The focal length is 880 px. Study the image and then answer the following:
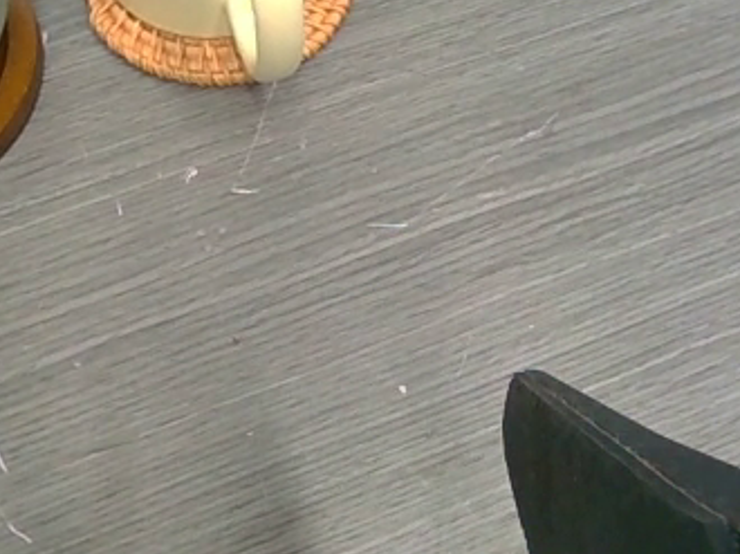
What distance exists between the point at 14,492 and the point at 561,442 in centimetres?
17.8

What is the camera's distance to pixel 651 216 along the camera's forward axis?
29.8 cm

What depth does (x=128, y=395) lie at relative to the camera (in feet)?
0.839

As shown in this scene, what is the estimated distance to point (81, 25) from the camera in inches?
11.63

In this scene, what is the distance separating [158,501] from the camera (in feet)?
0.810

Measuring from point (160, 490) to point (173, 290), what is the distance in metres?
0.061

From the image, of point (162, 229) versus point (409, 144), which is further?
point (409, 144)

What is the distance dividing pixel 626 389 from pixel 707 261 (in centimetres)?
5.2

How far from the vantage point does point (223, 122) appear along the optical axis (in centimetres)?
29.0

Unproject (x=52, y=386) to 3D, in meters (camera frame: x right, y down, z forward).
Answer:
(-0.095, 0.033, 0.253)

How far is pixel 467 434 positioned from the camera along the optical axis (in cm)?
26.6

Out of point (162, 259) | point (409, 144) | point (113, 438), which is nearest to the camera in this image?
point (113, 438)

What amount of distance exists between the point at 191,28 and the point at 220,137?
3.7 cm

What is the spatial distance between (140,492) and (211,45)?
0.146 m

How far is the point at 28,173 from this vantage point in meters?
0.275

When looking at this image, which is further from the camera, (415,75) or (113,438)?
(415,75)

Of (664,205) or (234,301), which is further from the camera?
(664,205)

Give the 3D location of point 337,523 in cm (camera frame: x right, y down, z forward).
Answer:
(-1.0, 7.0, 25.2)

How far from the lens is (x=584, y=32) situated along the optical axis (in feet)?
1.046

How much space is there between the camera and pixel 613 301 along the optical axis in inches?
11.26

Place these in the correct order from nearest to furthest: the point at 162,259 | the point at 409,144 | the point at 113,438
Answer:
the point at 113,438 → the point at 162,259 → the point at 409,144

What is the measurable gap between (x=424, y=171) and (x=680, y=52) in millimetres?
103

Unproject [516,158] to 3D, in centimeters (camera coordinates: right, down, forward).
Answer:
(4.7, -3.9, 29.9)
